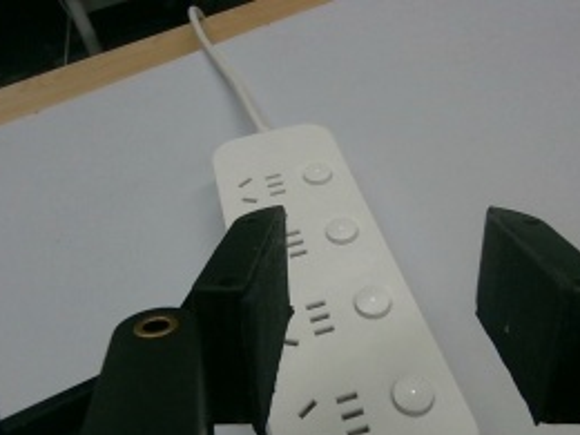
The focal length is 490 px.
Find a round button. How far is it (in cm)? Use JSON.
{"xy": [413, 393], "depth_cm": 17.1}
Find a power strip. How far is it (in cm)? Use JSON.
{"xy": [371, 422], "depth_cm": 16.7}
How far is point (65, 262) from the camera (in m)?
0.26
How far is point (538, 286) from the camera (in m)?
0.09
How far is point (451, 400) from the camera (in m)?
0.17
